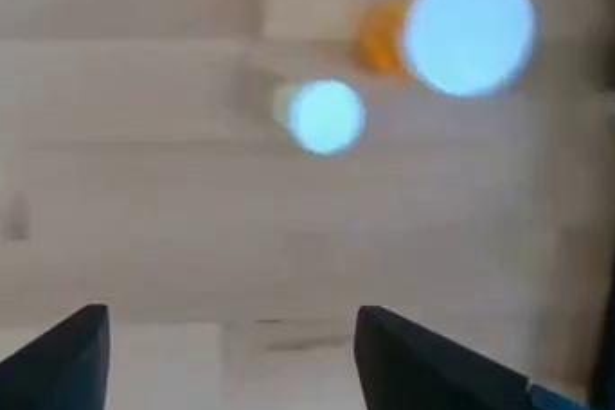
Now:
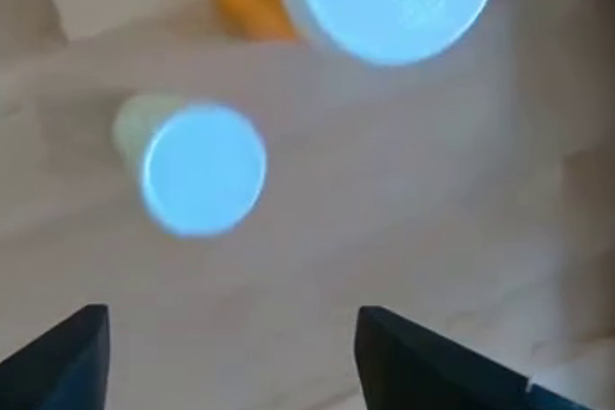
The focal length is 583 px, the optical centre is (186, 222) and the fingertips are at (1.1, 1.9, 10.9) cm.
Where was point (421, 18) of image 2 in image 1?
[469, 65]
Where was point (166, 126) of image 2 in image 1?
[311, 88]
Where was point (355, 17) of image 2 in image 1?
[435, 54]
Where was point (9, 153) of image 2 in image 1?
[201, 92]
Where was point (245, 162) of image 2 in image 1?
[351, 118]
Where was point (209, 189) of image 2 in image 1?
[328, 122]
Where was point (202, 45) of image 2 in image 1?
[342, 66]
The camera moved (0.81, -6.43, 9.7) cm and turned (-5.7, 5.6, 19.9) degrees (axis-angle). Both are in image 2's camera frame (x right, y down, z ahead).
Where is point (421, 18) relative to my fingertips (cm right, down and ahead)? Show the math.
Same point in image 1: (469, 65)
Lens distortion: small
Corrected for the turn = (469, 65) rotated by (5.7, -5.6, -19.9) degrees = (333, -70)
Parallax in x = 333 - 421 = -88 px
Pixels from centre = 333 - 186 = 147 px
Depth = (focal length * move right - pixels from centre * move ahead) / parallax = (583 * 0.81 - 147 * 9.7) / (-88) = (472.23 - 1425.9) / (-88) = -953.67 / (-88) = 10.8 cm
Right of the camera = (x - centre x) * depth / focal length = (421 - 186) * 10.8 / 583 = 4.4 cm
Down from the camera = (y - centre y) * depth / focal length = (18 - 222) * 10.8 / 583 = -3.8 cm
Offset = (right, down, depth) - fingertips = (4.4, -3.8, 10.8) - (1.1, 1.9, 10.9) = (3.3, -5.7, -0.1) cm
Would the fingertips close on that exact spot? no
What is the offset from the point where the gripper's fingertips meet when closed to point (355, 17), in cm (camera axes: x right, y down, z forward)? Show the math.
Same point in image 1: (435, 54)
Lens distortion: small
Corrected for the turn = (435, 54) rotated by (5.7, -5.6, -19.9) degrees = (298, -70)
Parallax in y = -70 - 17 = -87 px
Pixels from centre = -70 - 222 = -292 px
Depth = (focal length * move down - pixels from centre * move ahead) / parallax = (583 * (-6.43) - (-292) * 9.7) / (-87) = (-3748.69 - (-2832.4)) / (-87) = -916.29 / (-87) = 10.5 cm
Right of the camera = (x - centre x) * depth / focal length = (355 - 186) * 10.5 / 583 = 3.0 cm
Down from the camera = (y - centre y) * depth / focal length = (17 - 222) * 10.5 / 583 = -3.7 cm
Offset = (right, down, depth) - fingertips = (3.0, -3.7, 10.5) - (1.1, 1.9, 10.9) = (1.9, -5.6, -0.4) cm
Would the fingertips close on that exact spot? no
